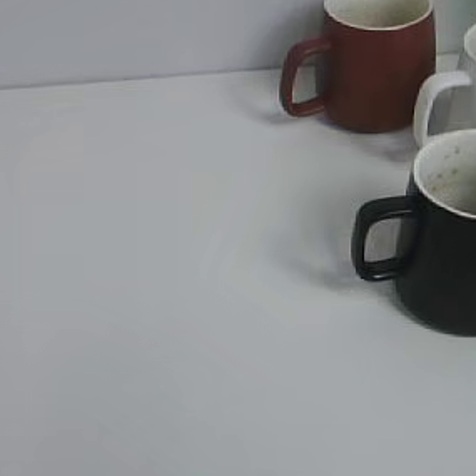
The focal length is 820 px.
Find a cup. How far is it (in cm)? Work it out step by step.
Pixel: (466, 268)
Edges: (436, 328), (473, 130)
Size in the image = √((473 − 436)² + (328 − 130)²) = 201 px
Actual size ≈ 11.6 cm
Depth = focal length × actual size / size in the image = 820 × 11.6 / 201 = 47.3 cm
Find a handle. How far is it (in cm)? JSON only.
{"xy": [303, 50], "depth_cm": 58.0}
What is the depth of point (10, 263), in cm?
52.2
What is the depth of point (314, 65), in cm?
62.3
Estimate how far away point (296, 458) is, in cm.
41.6
